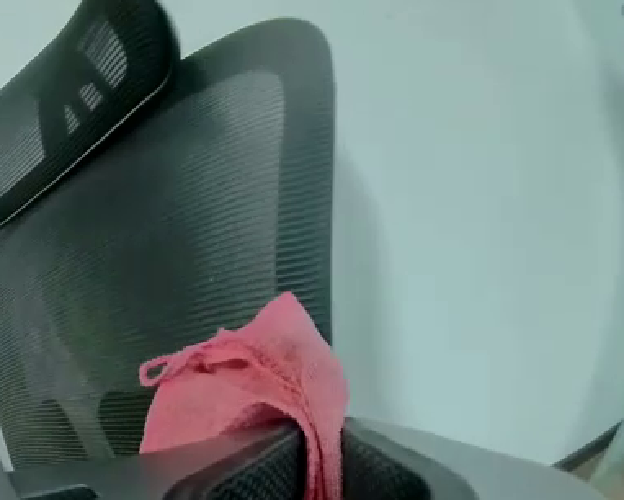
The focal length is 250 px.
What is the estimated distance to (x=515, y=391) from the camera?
161 mm

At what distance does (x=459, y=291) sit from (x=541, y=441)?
19.5 centimetres

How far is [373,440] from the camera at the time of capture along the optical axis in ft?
0.23

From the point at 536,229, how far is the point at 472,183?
82 millimetres

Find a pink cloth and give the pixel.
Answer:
(242, 389)

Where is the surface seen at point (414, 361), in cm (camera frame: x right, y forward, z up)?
(8.4, 17.8, -9.0)

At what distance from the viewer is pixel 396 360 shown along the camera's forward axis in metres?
0.18

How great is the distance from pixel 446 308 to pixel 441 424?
10.4cm

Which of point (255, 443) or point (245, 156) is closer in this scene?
point (255, 443)

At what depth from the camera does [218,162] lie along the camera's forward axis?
166mm

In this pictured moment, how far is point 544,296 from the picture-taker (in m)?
0.18

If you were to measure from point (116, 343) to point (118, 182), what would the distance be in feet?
0.42

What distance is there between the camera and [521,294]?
0.18 m

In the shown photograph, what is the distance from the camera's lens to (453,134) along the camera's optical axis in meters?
0.22

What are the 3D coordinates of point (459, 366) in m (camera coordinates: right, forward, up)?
(0.126, 0.172, -0.096)

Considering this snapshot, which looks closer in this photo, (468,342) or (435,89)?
(468,342)

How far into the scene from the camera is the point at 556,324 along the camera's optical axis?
17.1 cm

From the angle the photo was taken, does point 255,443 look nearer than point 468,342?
Yes
